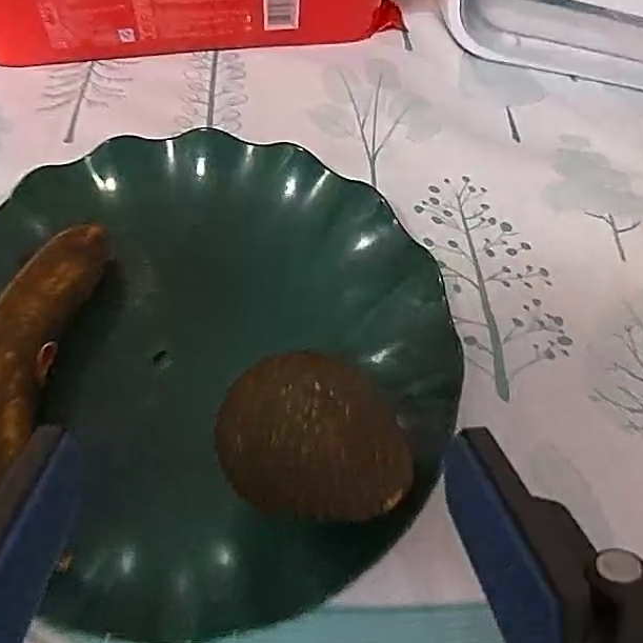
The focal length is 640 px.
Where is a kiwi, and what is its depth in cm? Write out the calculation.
Location: (309, 437)
Edge pixels: (214, 436), (405, 436)
Size in pixels = 405 - 214 = 191 px
True size ≈ 6.5 cm
Depth = focal length × true size / size in pixels = 640 × 6.5 / 191 = 21.8 cm
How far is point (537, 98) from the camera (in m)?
0.380
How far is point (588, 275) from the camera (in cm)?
30.0
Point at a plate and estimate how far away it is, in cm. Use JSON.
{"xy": [245, 252], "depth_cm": 30.2}
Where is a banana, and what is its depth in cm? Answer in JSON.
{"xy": [11, 352], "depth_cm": 24.4}
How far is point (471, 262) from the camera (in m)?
0.307
